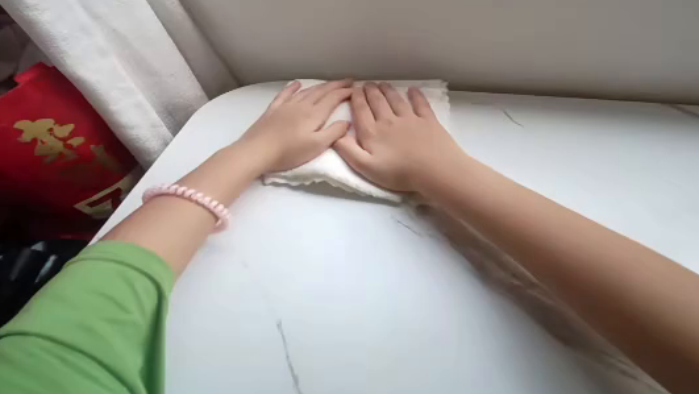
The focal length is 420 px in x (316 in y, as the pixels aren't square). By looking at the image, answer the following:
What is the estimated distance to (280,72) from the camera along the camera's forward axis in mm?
459

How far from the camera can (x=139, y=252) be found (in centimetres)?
23.6

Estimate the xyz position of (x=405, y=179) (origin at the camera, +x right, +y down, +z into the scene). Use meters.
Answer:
(0.041, -0.019, 0.340)

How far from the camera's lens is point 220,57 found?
452 mm

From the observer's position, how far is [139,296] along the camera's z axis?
0.23 m

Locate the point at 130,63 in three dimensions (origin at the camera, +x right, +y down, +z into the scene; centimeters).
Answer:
(-20.8, -16.7, 35.2)

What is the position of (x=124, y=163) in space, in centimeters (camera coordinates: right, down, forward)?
(-25.6, -4.6, 44.6)

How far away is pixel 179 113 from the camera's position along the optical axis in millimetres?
438

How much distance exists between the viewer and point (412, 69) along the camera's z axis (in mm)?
416

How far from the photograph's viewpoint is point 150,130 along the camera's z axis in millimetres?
408

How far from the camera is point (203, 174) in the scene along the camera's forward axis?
1.032ft

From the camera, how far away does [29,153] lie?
0.34 metres
